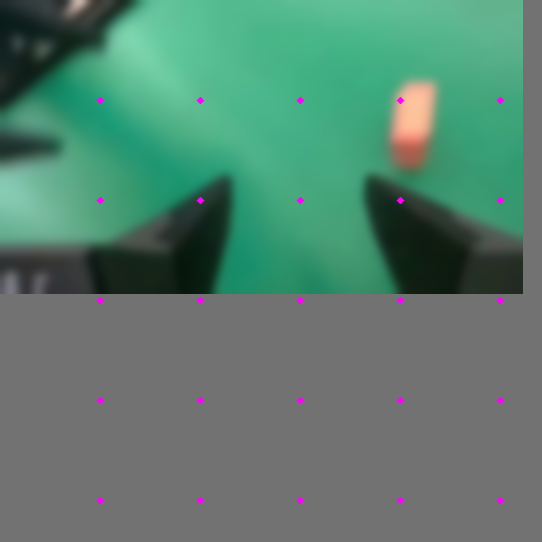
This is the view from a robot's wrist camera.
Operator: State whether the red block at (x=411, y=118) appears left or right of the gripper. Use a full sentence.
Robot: For alignment with the red block at (x=411, y=118), the direction of travel is right.
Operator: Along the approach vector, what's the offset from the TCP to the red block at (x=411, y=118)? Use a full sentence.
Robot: Moving straight along its axis, the tool tip reaches the level of the red block at (x=411, y=118) after 3 cm.
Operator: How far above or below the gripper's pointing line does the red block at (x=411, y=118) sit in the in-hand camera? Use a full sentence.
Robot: In the eye-in-hand camera, the up/down gap between the gripper's aim and the red block at (x=411, y=118) is 2 cm up.
